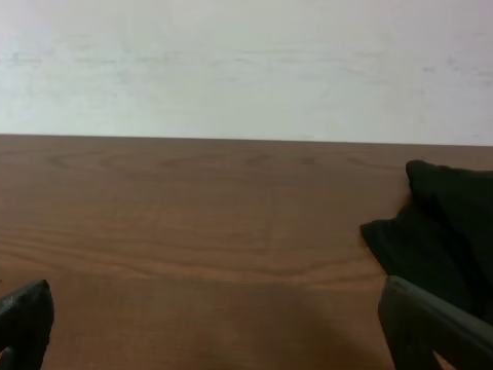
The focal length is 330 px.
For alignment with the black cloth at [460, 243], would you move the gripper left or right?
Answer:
Right.
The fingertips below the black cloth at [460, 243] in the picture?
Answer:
Yes.
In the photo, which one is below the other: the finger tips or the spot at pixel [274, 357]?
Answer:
The spot at pixel [274, 357].
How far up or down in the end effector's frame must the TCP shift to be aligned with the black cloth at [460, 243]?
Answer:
12.1 centimetres down.
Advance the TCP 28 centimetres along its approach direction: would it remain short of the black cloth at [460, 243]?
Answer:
No.
